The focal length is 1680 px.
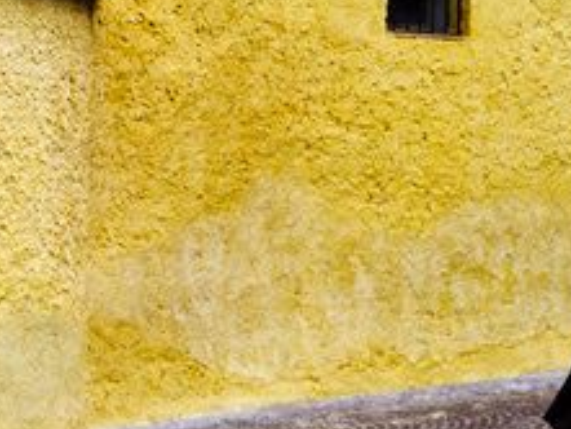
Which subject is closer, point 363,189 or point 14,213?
point 14,213

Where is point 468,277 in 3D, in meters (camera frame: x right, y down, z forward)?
(1.21, 0.42, 11.27)

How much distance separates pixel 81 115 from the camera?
915cm

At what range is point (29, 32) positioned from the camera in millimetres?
8482

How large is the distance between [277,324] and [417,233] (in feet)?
3.94

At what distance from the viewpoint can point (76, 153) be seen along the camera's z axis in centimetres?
907

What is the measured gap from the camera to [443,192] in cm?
1111

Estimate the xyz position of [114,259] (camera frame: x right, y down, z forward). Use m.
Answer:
(-1.00, 0.27, 9.84)

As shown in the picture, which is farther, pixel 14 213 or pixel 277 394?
pixel 277 394

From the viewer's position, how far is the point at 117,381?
32.4 ft

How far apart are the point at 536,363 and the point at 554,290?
51 cm

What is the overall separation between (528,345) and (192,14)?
3.38 meters

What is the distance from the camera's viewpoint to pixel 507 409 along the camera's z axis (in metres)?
10.5

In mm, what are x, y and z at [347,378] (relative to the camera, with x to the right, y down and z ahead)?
(390, 1039, 10770)

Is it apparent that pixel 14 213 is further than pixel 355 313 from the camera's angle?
No

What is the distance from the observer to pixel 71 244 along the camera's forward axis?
8959mm

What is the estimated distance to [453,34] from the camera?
11.3 metres

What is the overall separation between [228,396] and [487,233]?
2.22m

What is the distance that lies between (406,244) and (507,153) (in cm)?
102

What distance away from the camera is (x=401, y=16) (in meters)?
11.6

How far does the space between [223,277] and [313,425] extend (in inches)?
40.8
